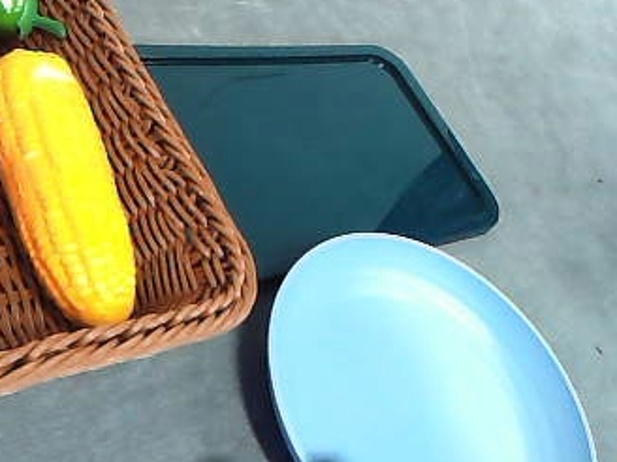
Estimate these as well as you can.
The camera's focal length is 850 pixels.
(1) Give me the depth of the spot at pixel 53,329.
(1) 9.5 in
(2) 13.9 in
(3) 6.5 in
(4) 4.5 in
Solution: (2)
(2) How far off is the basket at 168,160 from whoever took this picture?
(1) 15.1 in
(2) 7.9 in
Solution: (1)
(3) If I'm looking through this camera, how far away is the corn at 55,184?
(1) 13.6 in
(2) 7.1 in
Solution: (1)
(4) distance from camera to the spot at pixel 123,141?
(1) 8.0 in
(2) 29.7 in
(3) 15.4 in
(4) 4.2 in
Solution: (3)
